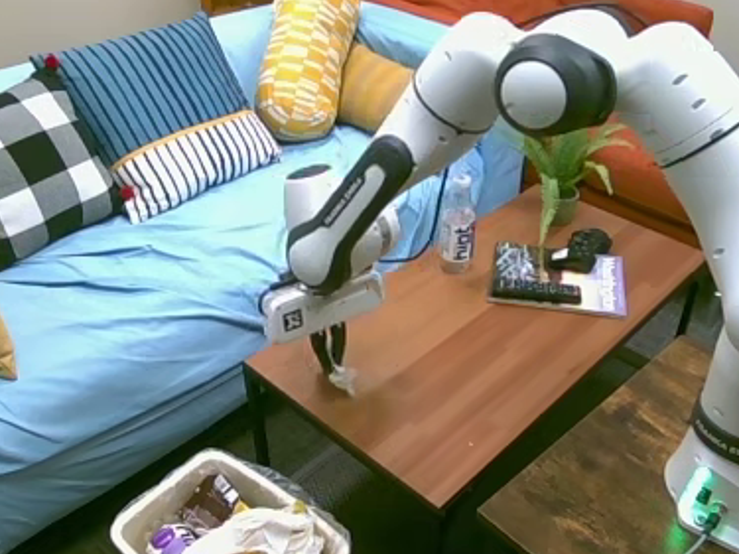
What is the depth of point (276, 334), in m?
1.170
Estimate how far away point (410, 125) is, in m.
0.921
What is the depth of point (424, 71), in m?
0.912
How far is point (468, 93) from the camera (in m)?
0.878
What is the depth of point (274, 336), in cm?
117.0
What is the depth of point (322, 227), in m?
0.997
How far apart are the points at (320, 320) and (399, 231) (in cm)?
20.4
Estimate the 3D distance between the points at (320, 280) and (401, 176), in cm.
18.8
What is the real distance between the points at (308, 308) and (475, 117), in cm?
43.5
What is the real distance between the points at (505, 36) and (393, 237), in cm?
34.2
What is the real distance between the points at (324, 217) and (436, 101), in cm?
20.9
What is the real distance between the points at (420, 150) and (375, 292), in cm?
37.4
